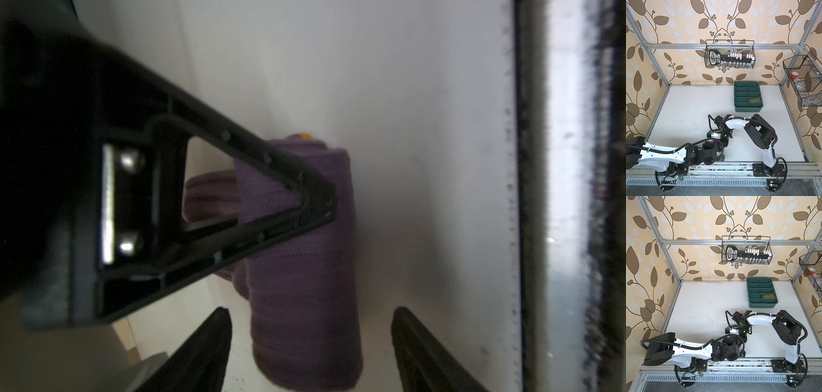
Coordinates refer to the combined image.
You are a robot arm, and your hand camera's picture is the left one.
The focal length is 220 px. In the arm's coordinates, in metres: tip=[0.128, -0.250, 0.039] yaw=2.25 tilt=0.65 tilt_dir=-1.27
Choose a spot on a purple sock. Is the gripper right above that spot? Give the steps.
Purple sock: at (304, 306)
Going straight down, the gripper lands at: (311, 322)
Offset right in the picture ≈ 0.001 m
Offset up in the picture ≈ 0.011 m
Picture right, in the arm's axes = (cos(yaw), sin(yaw)) = (cos(2.25), sin(2.25)) = (-0.628, 0.778)
Picture up, in the arm's axes = (-sin(yaw), cos(yaw)) = (-0.778, -0.628)
Move = offset right × picture right + offset up × picture up = 0.001 × (-0.628, 0.778) + 0.011 × (-0.778, -0.628) = (-0.009, -0.006) m
Target = tip + move = (0.128, -0.250) + (-0.009, -0.006) = (0.119, -0.256) m
Length of the move = √((-0.009)² + (-0.006)²) = 0.011 m
Lined up (within 0.02 m)? 0.011 < 0.02, so yes
